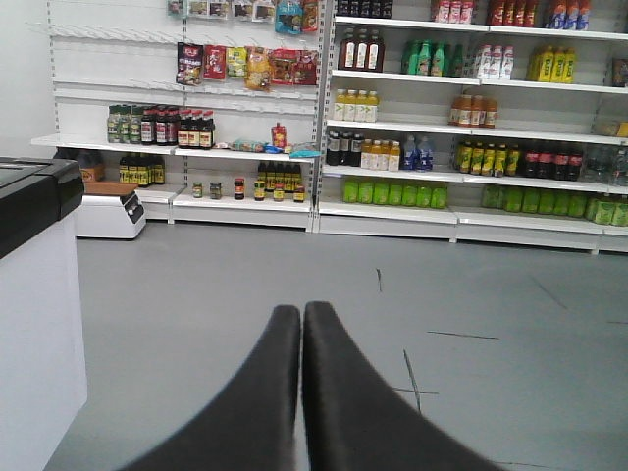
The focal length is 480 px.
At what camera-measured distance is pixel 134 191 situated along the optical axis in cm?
290.1

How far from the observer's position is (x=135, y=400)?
1.486 meters

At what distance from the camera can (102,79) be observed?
10.672 ft

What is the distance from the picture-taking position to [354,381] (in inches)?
3.61

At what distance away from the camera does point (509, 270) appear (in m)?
2.714

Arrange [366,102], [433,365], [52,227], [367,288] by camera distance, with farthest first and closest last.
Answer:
1. [366,102]
2. [367,288]
3. [433,365]
4. [52,227]

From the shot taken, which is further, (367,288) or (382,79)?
(382,79)

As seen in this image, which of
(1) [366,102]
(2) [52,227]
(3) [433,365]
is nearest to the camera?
(2) [52,227]

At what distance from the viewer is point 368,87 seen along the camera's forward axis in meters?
3.207

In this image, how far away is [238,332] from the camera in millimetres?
1900

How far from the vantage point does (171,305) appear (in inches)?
81.51

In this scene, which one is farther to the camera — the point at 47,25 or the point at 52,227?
the point at 47,25

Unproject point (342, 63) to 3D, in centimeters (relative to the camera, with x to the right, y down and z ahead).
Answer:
(24.7, -92.4, 293.3)

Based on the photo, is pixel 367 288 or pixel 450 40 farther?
pixel 450 40

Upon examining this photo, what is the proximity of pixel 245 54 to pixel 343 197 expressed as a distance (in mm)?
1133

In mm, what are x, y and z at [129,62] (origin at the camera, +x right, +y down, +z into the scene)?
(-1143, -1018, 3223)

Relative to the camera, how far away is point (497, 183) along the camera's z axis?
3041mm

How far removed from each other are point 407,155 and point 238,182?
3.588 ft

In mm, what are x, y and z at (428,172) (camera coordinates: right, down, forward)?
(811, -281, 3114)

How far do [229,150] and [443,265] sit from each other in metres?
1.466

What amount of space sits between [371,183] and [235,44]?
1270 mm

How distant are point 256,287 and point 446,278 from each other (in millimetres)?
1008

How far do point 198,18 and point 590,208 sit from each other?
2804 millimetres
